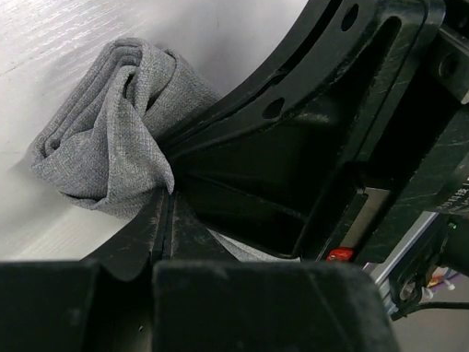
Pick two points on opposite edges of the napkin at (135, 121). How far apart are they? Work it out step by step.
Real size ≈ 7.5 cm
Opposite edges: (75, 203), (183, 59)
Size in pixels = √((183 − 75)² + (203 − 59)²) = 180 px
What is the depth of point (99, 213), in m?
0.17
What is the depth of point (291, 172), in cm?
13.2
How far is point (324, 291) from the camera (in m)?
0.03
